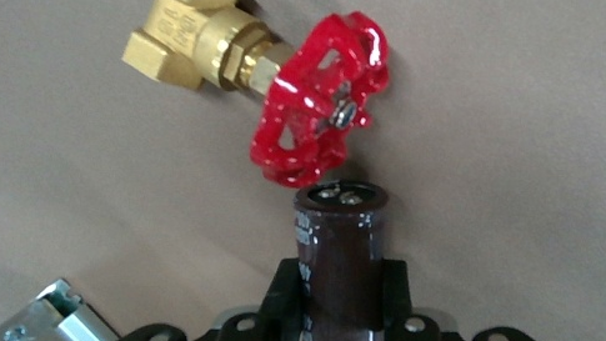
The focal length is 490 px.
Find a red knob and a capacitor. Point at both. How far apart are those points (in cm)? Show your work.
Red knob: at (316, 95), depth ≈ 11.5 cm
Capacitor: at (339, 214), depth ≈ 13.6 cm
Gap across the image ≈ 3.2 cm
Depth gap = 13.6 - 11.5 = 2.1 cm
Distance = sqrt(gap across the image^2 + depth gap^2) = sqrt(3.2^2 + 2.1^2) = 3.8 cm
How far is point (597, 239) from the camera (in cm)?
16.3
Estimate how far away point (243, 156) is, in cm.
16.7
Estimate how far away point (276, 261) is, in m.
0.17
